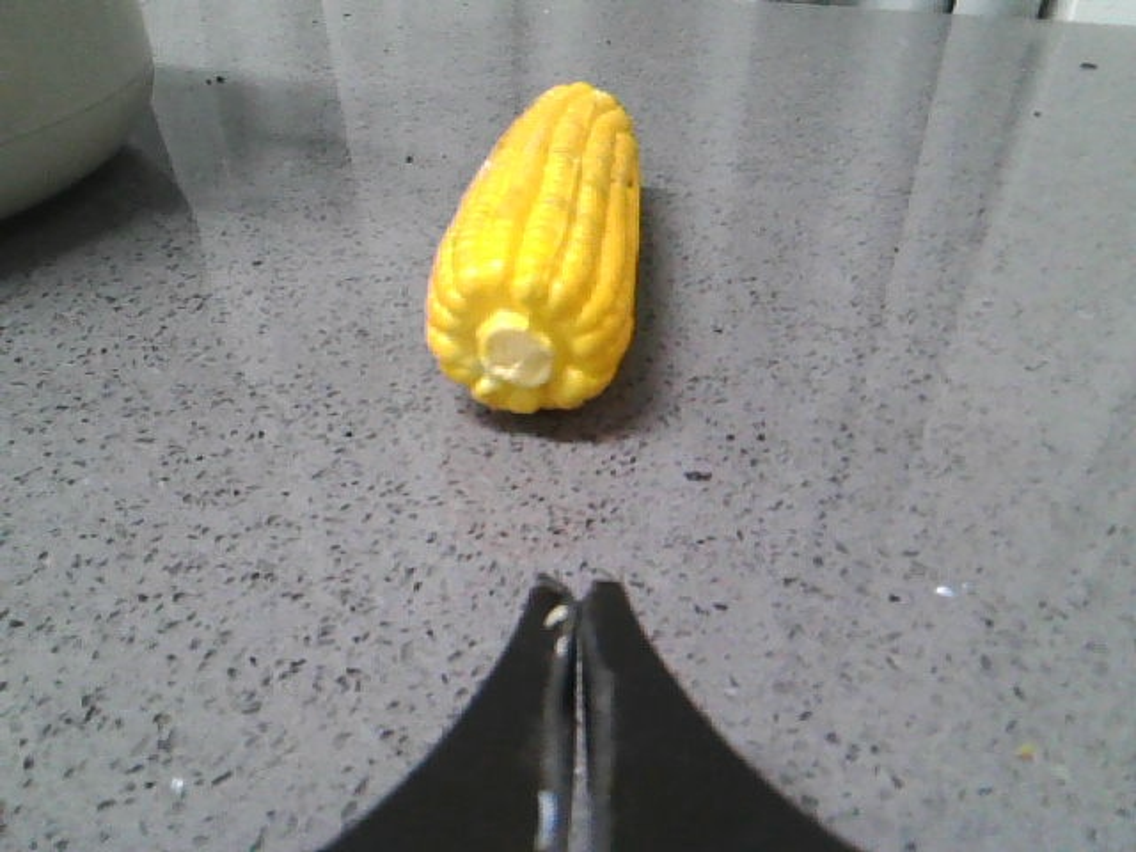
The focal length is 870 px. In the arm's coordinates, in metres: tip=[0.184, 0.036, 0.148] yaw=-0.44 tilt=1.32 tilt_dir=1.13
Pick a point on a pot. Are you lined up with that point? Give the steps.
Pot: at (63, 80)
Where the gripper would land if it went straight down: (579, 812)
Offset right in the picture ≈ -0.160 m
Offset up in the picture ≈ 0.213 m
Picture right, in the arm's axes = (cos(yaw), sin(yaw)) = (cos(-0.44), sin(-0.44)) = (0.905, -0.426)
Picture up, in the arm's axes = (-sin(yaw), cos(yaw)) = (0.426, 0.905)
Move = offset right * picture right + offset up * picture up = -0.160 * (0.905, -0.426) + 0.213 * (0.426, 0.905) = (-0.054, 0.261) m
New position = tip + move = (0.184, 0.036) + (-0.054, 0.261) = (0.130, 0.297) m
Length of the move = sqrt((-0.054)^2 + 0.261^2) = 0.267 m
Lined up (within 0.02 m)? 0.267 >= 0.02, so no
